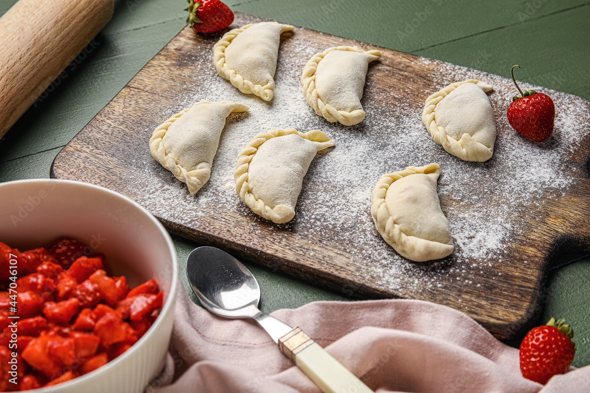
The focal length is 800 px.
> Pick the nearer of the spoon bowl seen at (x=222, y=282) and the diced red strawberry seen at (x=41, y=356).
The diced red strawberry.
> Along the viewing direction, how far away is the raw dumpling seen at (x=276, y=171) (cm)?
Approximately 51.4 centimeters.
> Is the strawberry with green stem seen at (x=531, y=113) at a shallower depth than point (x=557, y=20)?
Yes.
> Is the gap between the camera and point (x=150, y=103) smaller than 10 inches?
No.
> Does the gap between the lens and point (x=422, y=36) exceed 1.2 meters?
No.
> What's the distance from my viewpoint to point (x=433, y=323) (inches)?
Approximately 17.9 inches.
